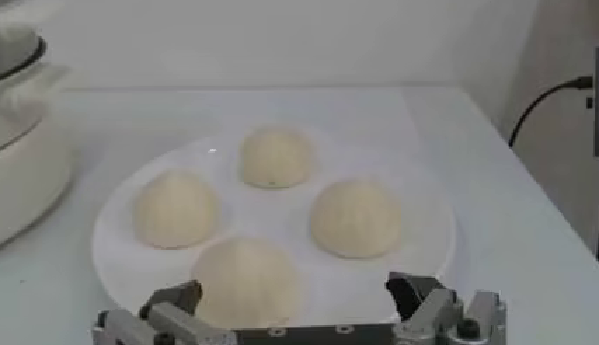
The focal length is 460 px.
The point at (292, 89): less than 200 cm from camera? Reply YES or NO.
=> YES.
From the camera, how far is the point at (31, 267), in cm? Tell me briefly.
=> Depth: 39.4 cm.
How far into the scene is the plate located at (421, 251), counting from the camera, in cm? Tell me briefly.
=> About 38.2 cm from the camera.
